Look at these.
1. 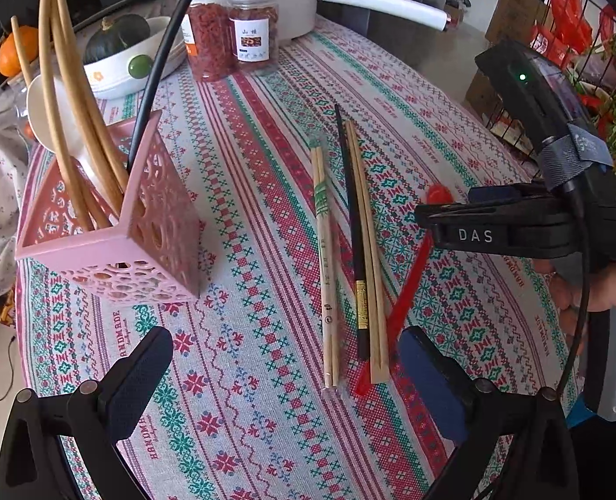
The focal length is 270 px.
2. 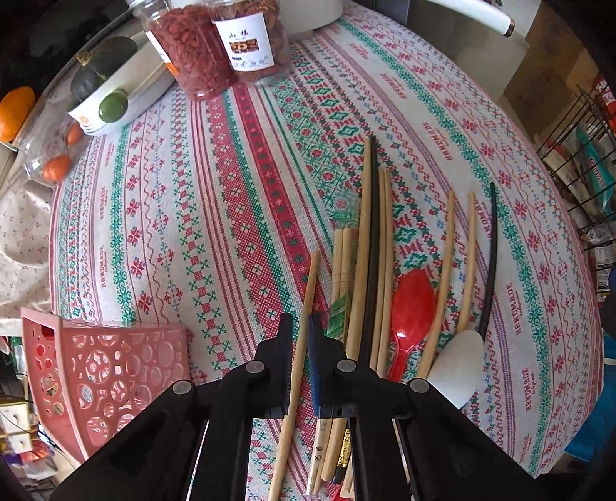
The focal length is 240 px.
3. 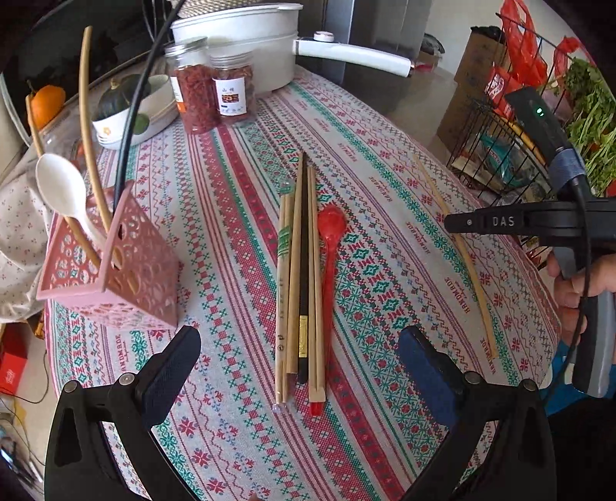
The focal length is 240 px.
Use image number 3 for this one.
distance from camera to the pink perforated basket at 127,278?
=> 11.3 centimeters
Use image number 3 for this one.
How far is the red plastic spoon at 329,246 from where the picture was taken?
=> 20.9 centimeters
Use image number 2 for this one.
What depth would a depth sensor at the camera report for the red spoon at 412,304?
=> 12.4 centimeters
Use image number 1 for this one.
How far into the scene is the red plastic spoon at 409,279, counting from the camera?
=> 18.6 centimeters
